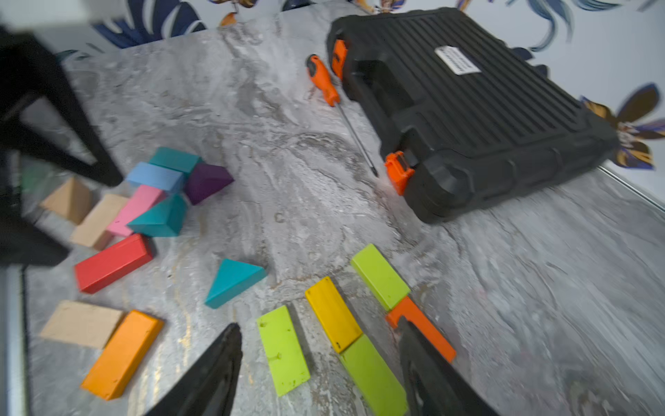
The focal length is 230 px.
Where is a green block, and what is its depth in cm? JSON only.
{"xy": [289, 370], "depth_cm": 19.9}
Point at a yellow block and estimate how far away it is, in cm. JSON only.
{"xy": [333, 314], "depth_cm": 22.3}
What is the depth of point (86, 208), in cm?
27.0
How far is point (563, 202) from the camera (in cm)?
33.3
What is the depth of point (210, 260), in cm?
25.3
